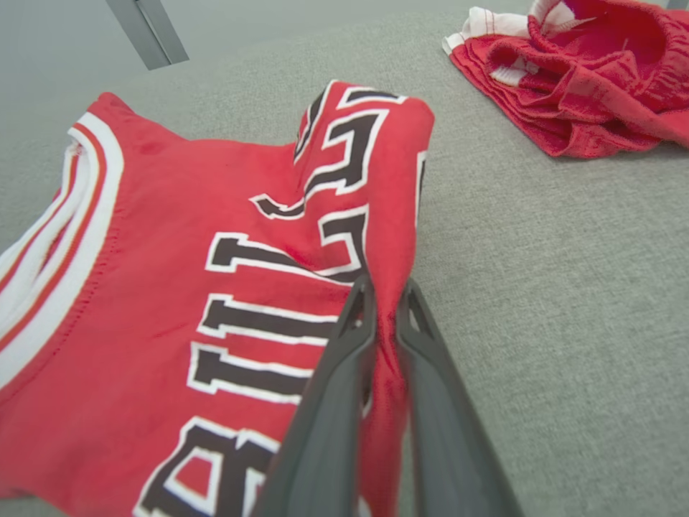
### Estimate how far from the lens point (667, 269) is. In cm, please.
13.1

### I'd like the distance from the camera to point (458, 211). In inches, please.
6.5

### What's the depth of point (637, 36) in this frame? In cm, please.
16.3

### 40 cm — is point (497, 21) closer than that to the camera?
yes

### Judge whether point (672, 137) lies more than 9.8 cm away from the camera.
yes

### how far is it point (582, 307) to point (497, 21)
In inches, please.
8.3

